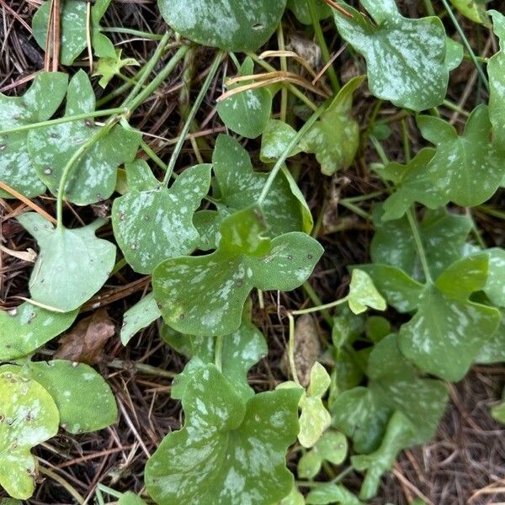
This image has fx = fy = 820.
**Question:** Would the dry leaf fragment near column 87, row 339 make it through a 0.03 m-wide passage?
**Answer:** Yep.

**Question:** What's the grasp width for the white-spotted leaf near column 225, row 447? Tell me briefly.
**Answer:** Around 0.05 m, I'd say.

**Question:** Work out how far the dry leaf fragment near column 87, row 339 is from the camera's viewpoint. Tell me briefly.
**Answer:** The dry leaf fragment near column 87, row 339 sits about 0.26 m away.

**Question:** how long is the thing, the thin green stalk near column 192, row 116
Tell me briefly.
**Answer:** About 0.05 m, I think.

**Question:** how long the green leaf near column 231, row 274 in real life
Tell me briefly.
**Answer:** My estimate is 0.05 m.

